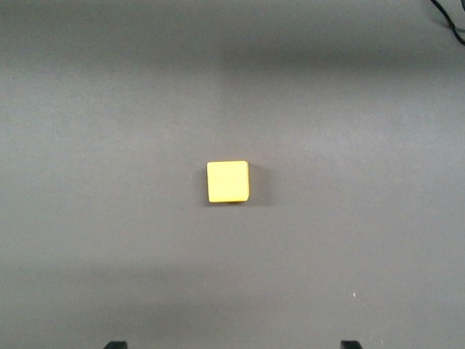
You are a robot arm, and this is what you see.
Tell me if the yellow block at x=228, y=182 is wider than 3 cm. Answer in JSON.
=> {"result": true}
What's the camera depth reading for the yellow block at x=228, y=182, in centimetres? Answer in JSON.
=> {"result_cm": 46.6}
